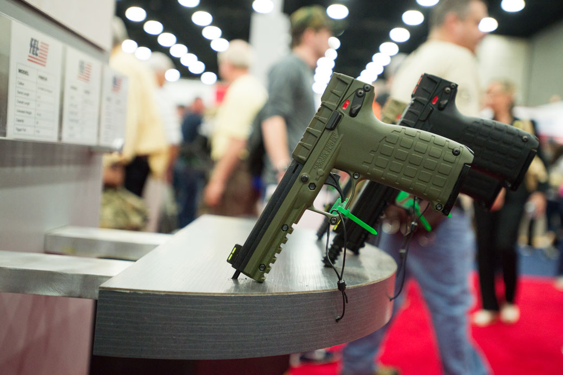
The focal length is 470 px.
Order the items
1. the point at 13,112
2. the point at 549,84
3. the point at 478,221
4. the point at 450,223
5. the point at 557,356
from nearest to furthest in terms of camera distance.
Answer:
1. the point at 13,112
2. the point at 450,223
3. the point at 557,356
4. the point at 478,221
5. the point at 549,84

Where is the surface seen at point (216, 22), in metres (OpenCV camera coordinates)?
(-1.44, -3.68, 10.47)

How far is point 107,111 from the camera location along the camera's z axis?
1509 mm

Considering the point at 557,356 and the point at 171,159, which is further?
the point at 171,159

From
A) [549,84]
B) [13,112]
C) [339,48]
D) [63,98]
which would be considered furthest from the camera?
[339,48]

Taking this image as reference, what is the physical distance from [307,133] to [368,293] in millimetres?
328

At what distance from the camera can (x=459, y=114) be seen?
1.03 m

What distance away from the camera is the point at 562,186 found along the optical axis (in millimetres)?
5309

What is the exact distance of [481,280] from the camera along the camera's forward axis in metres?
3.45

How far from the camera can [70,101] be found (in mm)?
1249

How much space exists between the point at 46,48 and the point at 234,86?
2.00 m

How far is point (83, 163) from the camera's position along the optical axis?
1558mm

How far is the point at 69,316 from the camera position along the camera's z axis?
1.55 m

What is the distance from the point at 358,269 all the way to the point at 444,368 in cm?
130

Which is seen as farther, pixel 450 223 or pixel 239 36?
pixel 239 36

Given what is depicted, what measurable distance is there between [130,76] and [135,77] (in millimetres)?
31

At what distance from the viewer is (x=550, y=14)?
736cm

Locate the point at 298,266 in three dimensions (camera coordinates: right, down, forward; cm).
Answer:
(4, 17, 100)

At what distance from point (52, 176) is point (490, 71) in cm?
832

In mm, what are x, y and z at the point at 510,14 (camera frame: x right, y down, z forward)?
(3640, -2746, 7473)

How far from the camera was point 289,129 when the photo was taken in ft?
7.45

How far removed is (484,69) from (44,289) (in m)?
8.55

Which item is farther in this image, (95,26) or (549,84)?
(549,84)
